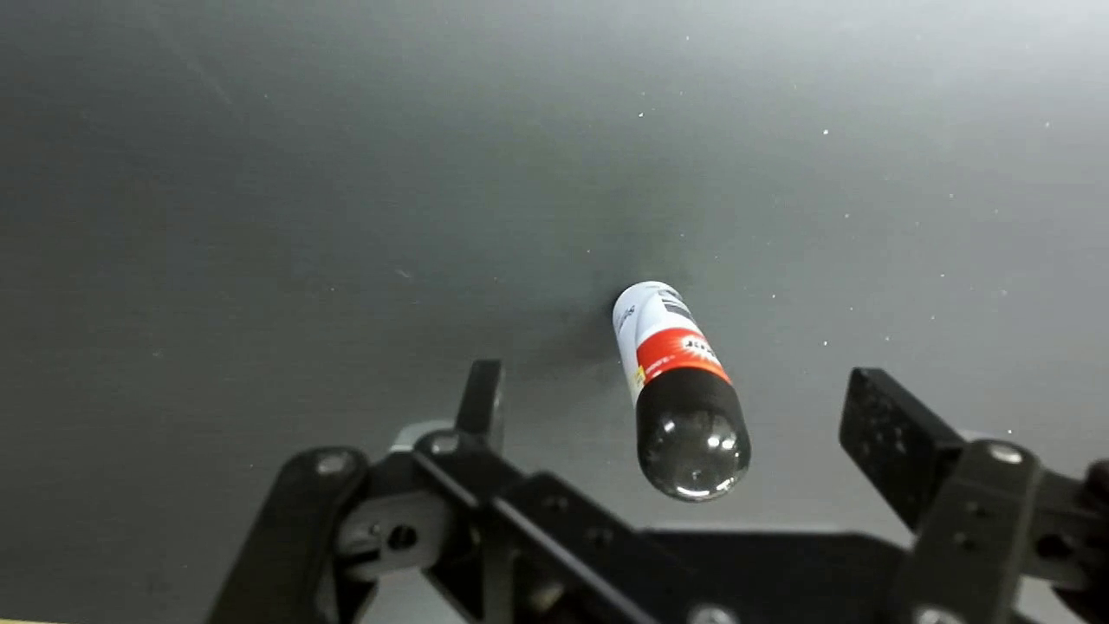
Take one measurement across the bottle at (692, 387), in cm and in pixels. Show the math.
True span ≈ 4.8 cm
Opposite edges: (633, 399), (729, 381)
Span in the image = √((729 − 633)² + (399 − 381)²) = 98 px
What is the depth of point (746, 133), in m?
0.413
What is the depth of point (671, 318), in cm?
37.6
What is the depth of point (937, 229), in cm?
43.8
